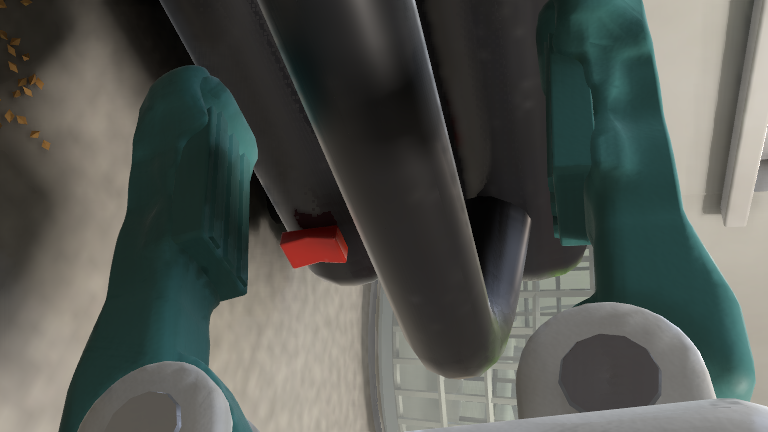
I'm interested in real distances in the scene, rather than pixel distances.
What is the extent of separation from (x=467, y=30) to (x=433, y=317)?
0.069 meters

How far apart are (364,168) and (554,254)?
0.420ft

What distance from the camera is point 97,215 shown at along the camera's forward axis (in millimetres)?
170

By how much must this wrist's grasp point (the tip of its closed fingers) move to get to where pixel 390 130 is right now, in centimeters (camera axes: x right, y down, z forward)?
(0.1, 1.1, -1.6)

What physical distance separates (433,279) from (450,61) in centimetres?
6.5

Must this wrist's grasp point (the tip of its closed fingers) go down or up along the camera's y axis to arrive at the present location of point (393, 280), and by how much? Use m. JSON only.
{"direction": "down", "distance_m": 0.037}

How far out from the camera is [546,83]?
0.099 m

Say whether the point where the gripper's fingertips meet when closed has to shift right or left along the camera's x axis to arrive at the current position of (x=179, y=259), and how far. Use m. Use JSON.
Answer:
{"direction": "left", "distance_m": 0.029}

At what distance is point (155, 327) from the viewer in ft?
0.284

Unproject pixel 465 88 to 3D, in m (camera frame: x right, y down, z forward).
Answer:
(0.021, -0.033, 0.175)

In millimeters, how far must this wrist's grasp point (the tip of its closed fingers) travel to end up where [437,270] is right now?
38

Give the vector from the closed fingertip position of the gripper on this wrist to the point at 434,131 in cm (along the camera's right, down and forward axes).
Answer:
(0.8, 1.1, -0.9)

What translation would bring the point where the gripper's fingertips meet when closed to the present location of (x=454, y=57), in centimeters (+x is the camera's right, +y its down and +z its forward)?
(1.8, -1.5, 4.8)

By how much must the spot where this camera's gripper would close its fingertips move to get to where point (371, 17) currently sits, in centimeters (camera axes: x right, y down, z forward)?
(-0.2, -0.2, -3.0)

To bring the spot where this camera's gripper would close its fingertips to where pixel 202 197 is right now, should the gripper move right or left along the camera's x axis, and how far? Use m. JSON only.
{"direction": "left", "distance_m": 0.027}

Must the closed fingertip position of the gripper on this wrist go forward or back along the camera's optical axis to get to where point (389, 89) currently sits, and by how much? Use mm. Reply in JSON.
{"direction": "back", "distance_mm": 21}

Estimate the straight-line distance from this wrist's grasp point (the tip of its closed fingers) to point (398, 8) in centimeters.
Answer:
2.7

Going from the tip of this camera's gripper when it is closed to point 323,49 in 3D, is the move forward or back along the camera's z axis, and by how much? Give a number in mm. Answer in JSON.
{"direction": "back", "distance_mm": 28}

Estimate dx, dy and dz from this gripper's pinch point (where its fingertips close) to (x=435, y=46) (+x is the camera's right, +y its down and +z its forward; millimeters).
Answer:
(13, -18, 49)

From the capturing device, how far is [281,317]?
267 millimetres
